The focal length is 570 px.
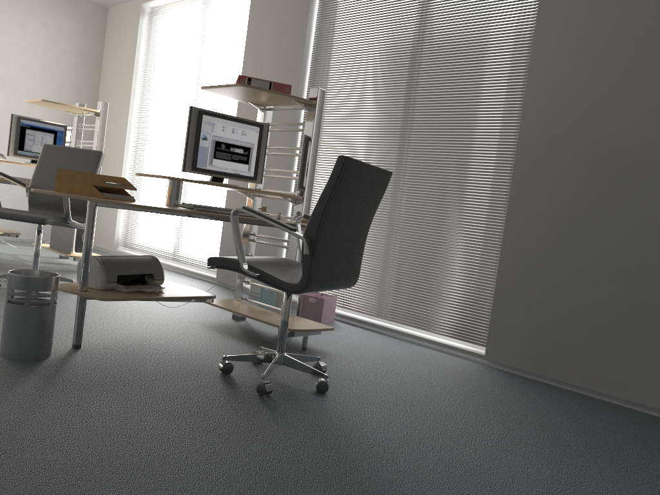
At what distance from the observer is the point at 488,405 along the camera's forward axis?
8.96 ft

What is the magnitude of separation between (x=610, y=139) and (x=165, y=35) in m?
5.02

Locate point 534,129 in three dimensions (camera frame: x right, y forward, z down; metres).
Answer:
(1.24, 3.48, -0.72)

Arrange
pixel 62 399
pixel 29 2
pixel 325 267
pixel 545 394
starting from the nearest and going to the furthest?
pixel 62 399
pixel 325 267
pixel 545 394
pixel 29 2

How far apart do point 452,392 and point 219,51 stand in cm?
445

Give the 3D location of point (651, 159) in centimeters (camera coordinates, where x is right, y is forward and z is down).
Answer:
(171, 305, -47)

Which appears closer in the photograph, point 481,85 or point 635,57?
point 635,57

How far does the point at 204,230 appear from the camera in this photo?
5.93m

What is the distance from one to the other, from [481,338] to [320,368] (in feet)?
4.42

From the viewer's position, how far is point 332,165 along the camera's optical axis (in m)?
4.64

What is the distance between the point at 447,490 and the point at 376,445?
348 mm

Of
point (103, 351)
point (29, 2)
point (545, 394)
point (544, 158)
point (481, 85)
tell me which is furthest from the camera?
point (29, 2)

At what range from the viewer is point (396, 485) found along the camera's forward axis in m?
1.77

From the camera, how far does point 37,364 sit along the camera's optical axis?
2442 millimetres

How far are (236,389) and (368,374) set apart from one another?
814 mm

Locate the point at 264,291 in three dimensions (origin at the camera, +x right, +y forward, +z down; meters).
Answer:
(-0.51, 4.49, 0.34)

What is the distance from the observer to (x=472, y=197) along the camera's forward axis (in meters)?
3.81

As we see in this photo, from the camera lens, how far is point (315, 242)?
2.35 meters

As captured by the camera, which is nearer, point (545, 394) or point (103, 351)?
point (103, 351)

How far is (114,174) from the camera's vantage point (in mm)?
6851

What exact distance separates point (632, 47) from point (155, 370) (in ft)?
9.86

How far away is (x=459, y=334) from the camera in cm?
382

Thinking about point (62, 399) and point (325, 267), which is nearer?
point (62, 399)
